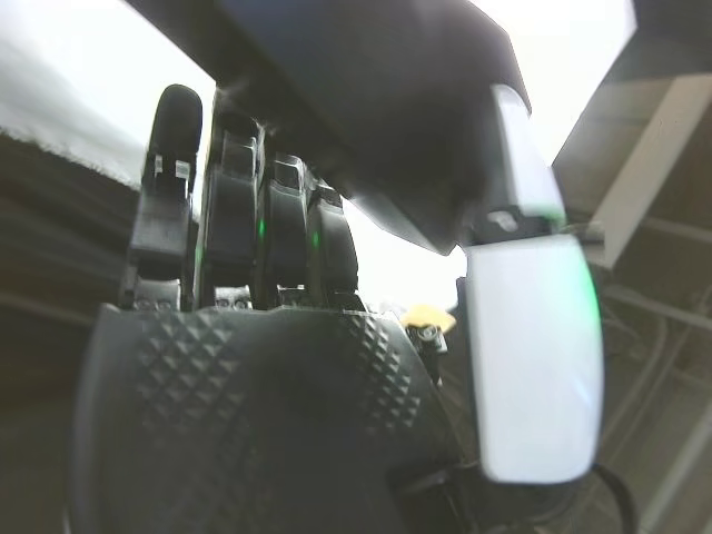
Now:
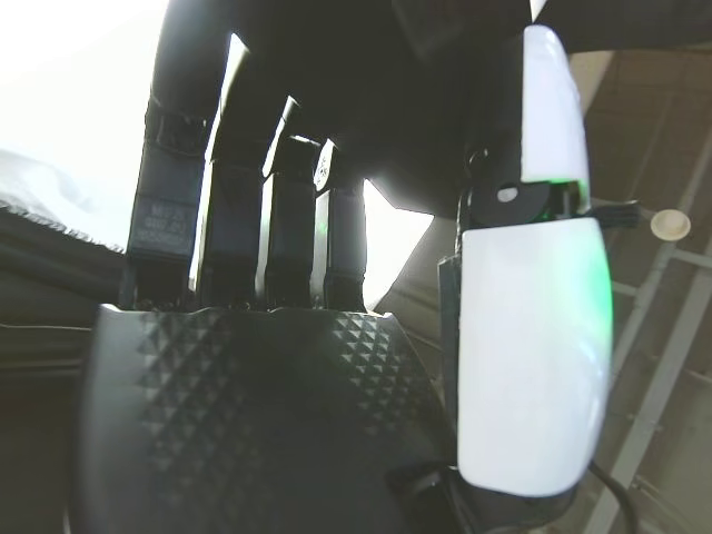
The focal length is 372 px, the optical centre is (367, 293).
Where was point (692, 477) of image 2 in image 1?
out of view
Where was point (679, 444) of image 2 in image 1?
out of view
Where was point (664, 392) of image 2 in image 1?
out of view
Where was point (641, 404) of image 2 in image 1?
out of view
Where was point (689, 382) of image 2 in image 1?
out of view
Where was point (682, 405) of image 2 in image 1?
out of view
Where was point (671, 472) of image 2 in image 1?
out of view
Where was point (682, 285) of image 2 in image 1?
out of view
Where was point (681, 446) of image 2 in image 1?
out of view
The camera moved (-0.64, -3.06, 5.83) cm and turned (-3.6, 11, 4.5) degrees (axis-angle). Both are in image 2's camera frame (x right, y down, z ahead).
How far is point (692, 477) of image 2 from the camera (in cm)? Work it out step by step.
Same point in image 1: out of view, so can't triangulate
Depth ≈ 192.6 cm
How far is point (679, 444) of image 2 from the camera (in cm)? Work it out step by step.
Same point in image 1: out of view, so can't triangulate
Depth ≈ 199.4 cm
